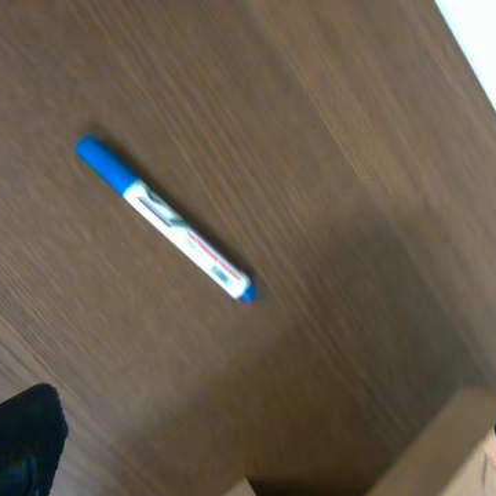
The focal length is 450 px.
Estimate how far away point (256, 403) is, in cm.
30.5
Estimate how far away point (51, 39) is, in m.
0.270
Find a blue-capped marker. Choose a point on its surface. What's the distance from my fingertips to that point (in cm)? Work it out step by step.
Where the fingertips would meet: at (283, 407), depth ≈ 9.5 cm
Blue-capped marker: at (126, 183), depth ≈ 26.8 cm
Ahead = object depth - fingertip depth = 26.8 - 9.5 = 17.3 cm
Right of the fingertips ≈ -9.6 cm
Down from the fingertips ≈ -7.3 cm
Distance = √(ahead² + right² + down²) = √(17.3² + (-9.6)² + (-7.3)²) = 21.1 cm
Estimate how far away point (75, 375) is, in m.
0.268
